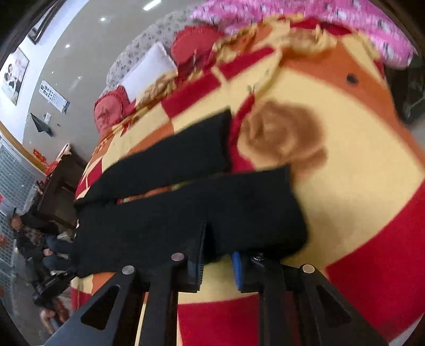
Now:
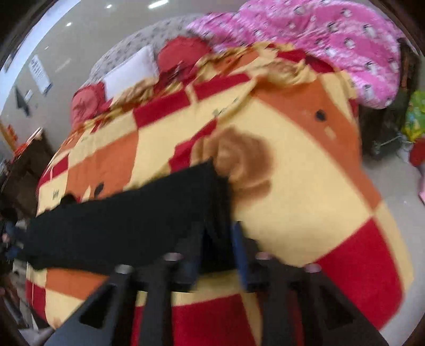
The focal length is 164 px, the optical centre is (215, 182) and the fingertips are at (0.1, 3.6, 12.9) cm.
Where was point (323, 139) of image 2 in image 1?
[366, 99]
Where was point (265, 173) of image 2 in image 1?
[318, 140]
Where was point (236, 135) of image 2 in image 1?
[278, 106]
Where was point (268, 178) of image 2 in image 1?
[322, 145]
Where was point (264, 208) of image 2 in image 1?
[325, 177]
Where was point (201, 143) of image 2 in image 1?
[245, 119]
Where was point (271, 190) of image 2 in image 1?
[329, 157]
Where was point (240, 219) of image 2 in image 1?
[301, 192]
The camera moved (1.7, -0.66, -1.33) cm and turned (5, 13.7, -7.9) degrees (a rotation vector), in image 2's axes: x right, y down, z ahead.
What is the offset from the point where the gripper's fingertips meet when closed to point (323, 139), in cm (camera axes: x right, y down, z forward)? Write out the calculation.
In image 1: (366, 99)
Lens distortion: too large to triangulate
Estimated depth ≈ 17.0 cm
Right of the camera ≈ 13.8 cm
Down from the camera ≈ -5.6 cm
Offset = (right, down, depth) - fingertips = (13.8, -5.6, 17.0) - (0.1, 3.6, 12.9) = (13.7, -9.2, 4.1) cm
Would the fingertips close on that exact spot? no
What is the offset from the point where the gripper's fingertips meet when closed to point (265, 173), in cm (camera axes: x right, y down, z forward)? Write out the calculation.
In image 1: (318, 140)
Lens distortion: too large to triangulate
Estimated depth ≈ 17.5 cm
Right of the camera ≈ 5.6 cm
Down from the camera ≈ -1.0 cm
Offset = (right, down, depth) - fingertips = (5.6, -1.0, 17.5) - (0.1, 3.6, 12.9) = (5.5, -4.6, 4.6) cm
Would the fingertips close on that exact spot? no
